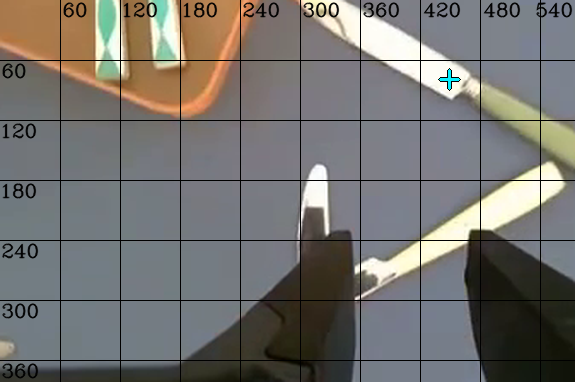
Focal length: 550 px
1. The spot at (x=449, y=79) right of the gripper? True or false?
True
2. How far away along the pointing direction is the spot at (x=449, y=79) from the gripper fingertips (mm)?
218 mm
